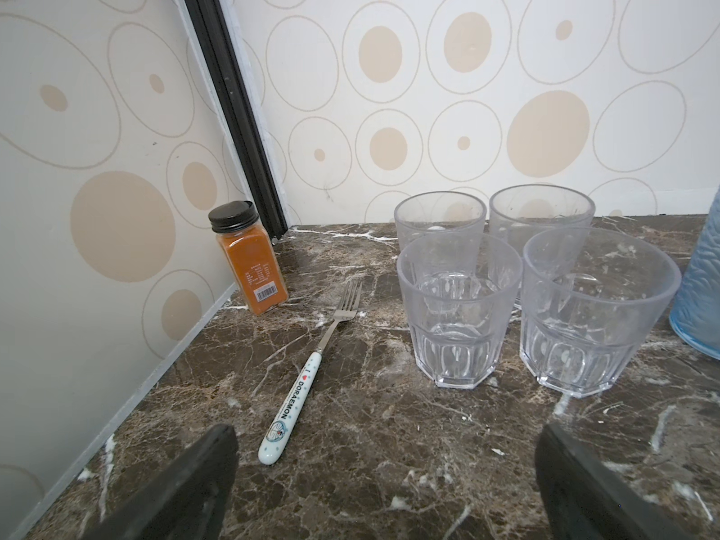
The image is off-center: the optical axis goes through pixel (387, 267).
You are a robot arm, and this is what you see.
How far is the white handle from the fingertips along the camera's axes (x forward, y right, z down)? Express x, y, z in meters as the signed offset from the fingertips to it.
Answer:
[0.111, -0.075, 0.059]
